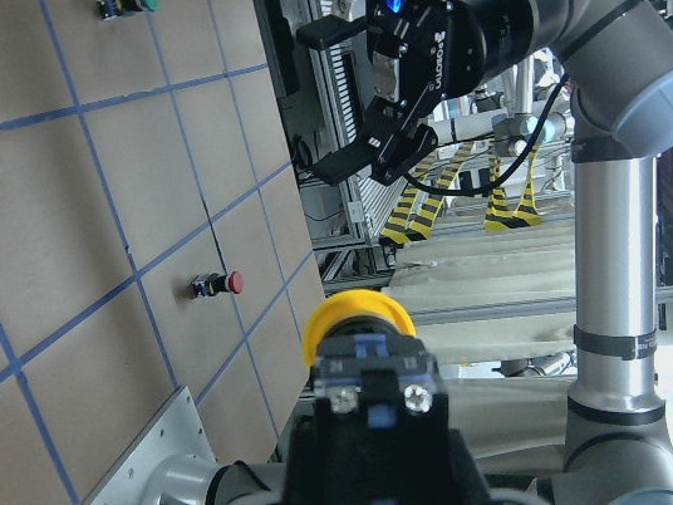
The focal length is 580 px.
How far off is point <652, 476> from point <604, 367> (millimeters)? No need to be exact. ~131 mm
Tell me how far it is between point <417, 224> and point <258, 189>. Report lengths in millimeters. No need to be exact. ~1086 mm
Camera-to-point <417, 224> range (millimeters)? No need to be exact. ~2244 mm
